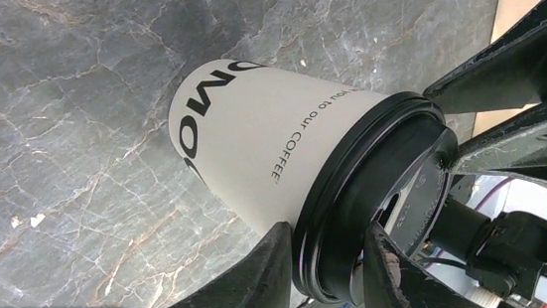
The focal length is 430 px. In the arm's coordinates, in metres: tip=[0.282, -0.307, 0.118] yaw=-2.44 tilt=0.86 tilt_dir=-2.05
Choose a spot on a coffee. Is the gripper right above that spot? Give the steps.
Coffee: at (262, 140)
Going straight down, the gripper lands at: (252, 185)
Gap right in the picture ≈ 0.006 m
Gap up in the picture ≈ 0.019 m
Picture right, in the arm's axes = (cos(yaw), sin(yaw)) = (cos(-2.44), sin(-2.44)) = (-0.764, -0.645)
Picture up, in the arm's axes = (-sin(yaw), cos(yaw)) = (0.645, -0.764)
Move = gap right × picture right + gap up × picture up = 0.006 × (-0.764, -0.645) + 0.019 × (0.645, -0.764) = (0.008, -0.018) m
Target = tip + move = (0.282, -0.307) + (0.008, -0.018) = (0.290, -0.325) m
Length of the move = √(0.008² + (-0.018)²) = 0.01970 m
Lined up (within 0.02 m)? 0.01970 < 0.02, so yes
